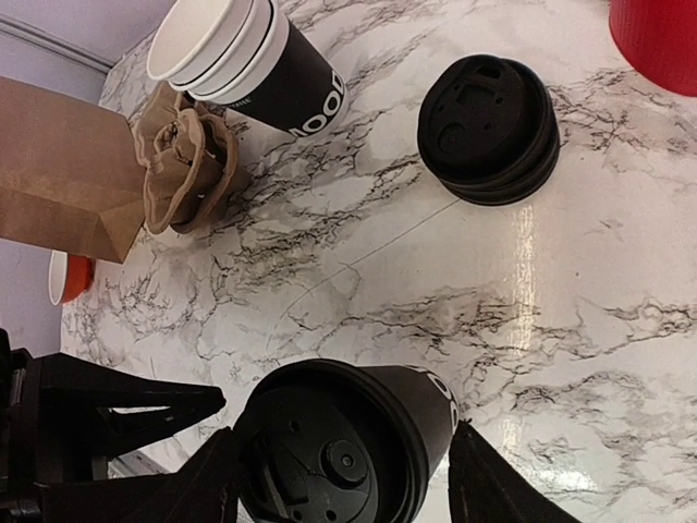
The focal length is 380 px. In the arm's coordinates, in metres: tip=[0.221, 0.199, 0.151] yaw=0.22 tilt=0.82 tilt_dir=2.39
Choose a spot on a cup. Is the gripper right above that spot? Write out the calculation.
Cup: at (346, 441)
Where the gripper would land: (390, 423)
Error right in the picture ≈ -0.012 m
Error up in the picture ≈ -0.006 m
Picture right, in the arm's axes = (cos(yaw), sin(yaw)) = (cos(0.22), sin(0.22)) = (0.976, 0.218)
Picture up, in the arm's axes = (-sin(yaw), cos(yaw)) = (-0.218, 0.976)
Move = error right × picture right + error up × picture up = -0.012 × (0.976, 0.218) + (-0.006) × (-0.218, 0.976) = (-0.010, -0.008) m
New position = tip + move = (0.221, 0.199) + (-0.010, -0.008) = (0.211, 0.191) m
Distance to move = √((-0.010)² + (-0.008)²) = 0.013 m
Lined up (within 0.02 m)? 0.013 < 0.02, so yes
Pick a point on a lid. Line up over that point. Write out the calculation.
Lid: at (487, 122)
Where the gripper would land: (390, 423)
Error right in the picture ≈ 0.036 m
Error up in the picture ≈ 0.138 m
Picture right, in the arm's axes = (cos(yaw), sin(yaw)) = (cos(0.22), sin(0.22)) = (0.976, 0.218)
Picture up, in the arm's axes = (-sin(yaw), cos(yaw)) = (-0.218, 0.976)
Move = error right × picture right + error up × picture up = 0.036 × (0.976, 0.218) + 0.138 × (-0.218, 0.976) = (0.005, 0.143) m
New position = tip + move = (0.221, 0.199) + (0.005, 0.143) = (0.226, 0.342) m
Distance to move = √(0.005² + 0.143²) = 0.143 m
Lined up before moving (within 0.02 m)? 0.143 ≥ 0.02, so no
